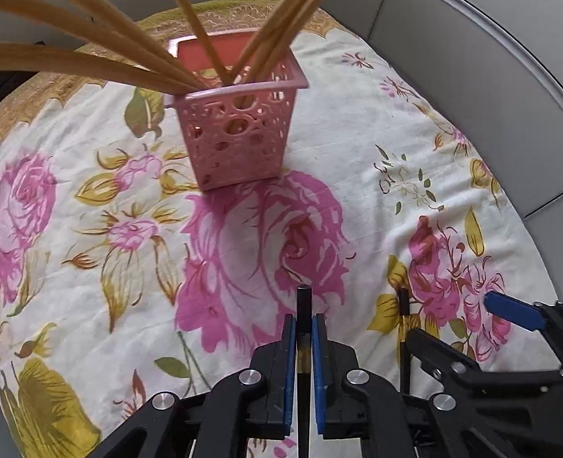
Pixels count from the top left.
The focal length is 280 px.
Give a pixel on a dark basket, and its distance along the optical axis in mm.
No dark basket visible
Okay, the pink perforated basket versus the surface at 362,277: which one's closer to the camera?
The pink perforated basket
